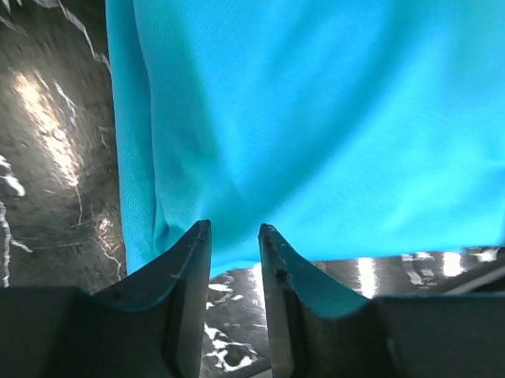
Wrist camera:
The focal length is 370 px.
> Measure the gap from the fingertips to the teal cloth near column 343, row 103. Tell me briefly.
The teal cloth sits 3.0 inches from the gripper's fingertips.
